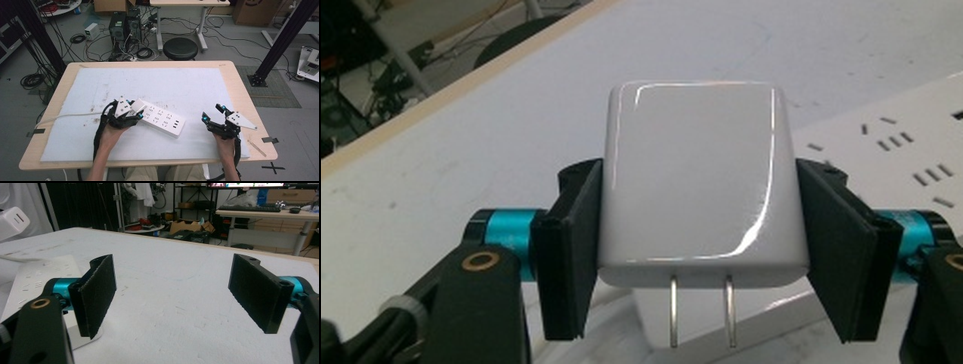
Seen from the camera, the spot at pixel (x=470, y=42) lies at a depth of 84.5in.
Between the white charger at (x=696, y=186) and the spot at pixel (x=625, y=24), the one that comes first in depth is the white charger at (x=696, y=186).
Along the camera's viewing axis, the spot at pixel (x=671, y=55) is 13.7in out.
Of the spot at pixel (x=480, y=46) and the spot at pixel (x=687, y=13), the more remote from the camera is the spot at pixel (x=480, y=46).
Between the spot at pixel (x=658, y=217) and the spot at pixel (x=383, y=73), the one lying at greater depth is the spot at pixel (x=383, y=73).
The distance of the white charger at (x=696, y=186) from the spot at pixel (x=625, y=24) is about 14.4in.
The distance from the spot at pixel (x=480, y=46) to the spot at pixel (x=658, y=217) is 90.7in.
